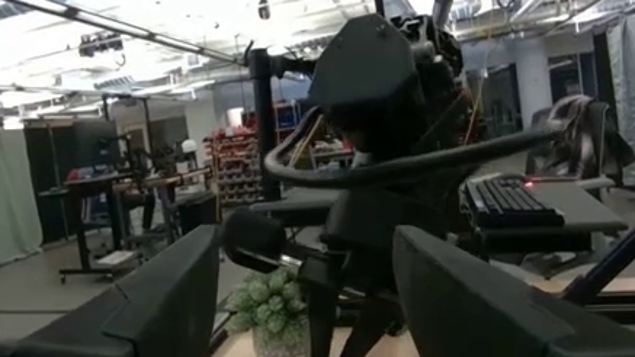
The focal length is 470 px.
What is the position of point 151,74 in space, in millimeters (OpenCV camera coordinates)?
(-1926, -1206, 5234)

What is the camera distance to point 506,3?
5.039 meters

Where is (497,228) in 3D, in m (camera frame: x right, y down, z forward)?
(0.372, 0.104, 1.033)

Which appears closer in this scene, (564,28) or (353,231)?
(353,231)

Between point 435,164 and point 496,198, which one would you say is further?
point 496,198

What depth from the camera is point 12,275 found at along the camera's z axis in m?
4.280

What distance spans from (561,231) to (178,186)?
4.305m

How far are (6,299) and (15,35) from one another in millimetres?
2958

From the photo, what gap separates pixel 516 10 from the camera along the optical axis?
5052 millimetres

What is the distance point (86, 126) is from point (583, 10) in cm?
541.7

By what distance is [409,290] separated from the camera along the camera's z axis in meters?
0.100

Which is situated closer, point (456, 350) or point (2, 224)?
point (456, 350)

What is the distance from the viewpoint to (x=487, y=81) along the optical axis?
16.806 ft

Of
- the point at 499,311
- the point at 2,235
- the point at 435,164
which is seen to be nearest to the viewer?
the point at 499,311

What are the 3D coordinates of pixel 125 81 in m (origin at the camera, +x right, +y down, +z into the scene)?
(-2.226, -1.120, 5.195)

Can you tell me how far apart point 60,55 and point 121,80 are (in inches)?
28.90

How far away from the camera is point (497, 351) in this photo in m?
0.071

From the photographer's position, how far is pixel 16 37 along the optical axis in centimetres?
479.7

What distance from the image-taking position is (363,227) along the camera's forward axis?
27.1 centimetres

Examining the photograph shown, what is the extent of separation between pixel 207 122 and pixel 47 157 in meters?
1.847

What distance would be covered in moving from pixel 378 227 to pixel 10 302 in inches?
166.44

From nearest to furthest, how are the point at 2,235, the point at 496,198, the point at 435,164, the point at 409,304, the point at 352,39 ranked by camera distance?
the point at 409,304 → the point at 435,164 → the point at 352,39 → the point at 496,198 → the point at 2,235

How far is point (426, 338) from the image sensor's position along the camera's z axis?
9.2 cm
